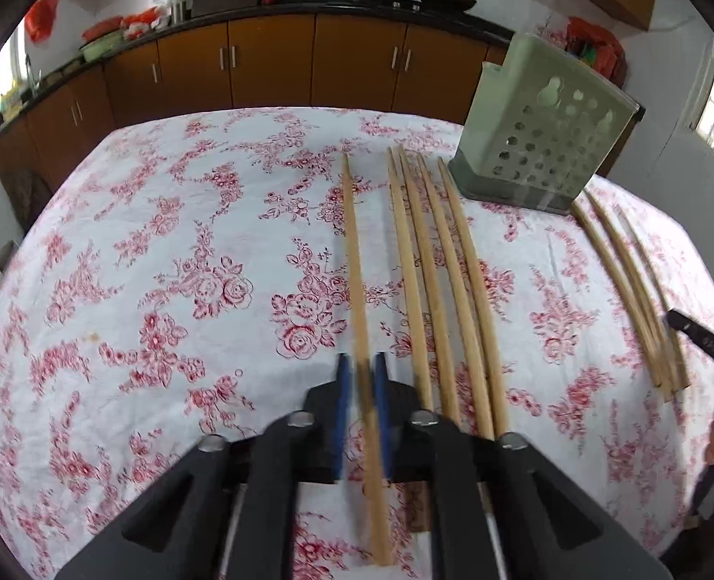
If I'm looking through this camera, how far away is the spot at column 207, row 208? Approximately 7.0 inches.
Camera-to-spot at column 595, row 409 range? Approximately 4.8 inches.
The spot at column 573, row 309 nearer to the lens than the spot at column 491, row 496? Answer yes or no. No.
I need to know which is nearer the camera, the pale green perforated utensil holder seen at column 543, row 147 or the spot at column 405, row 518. The spot at column 405, row 518.
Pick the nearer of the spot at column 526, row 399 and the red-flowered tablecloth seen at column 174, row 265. The spot at column 526, row 399.
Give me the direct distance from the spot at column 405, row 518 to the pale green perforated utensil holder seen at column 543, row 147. Approximately 9.9 inches.
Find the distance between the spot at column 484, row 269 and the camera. Approximately 6.9 inches.
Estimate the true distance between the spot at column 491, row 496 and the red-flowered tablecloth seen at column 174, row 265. Approximately 7.3 inches.
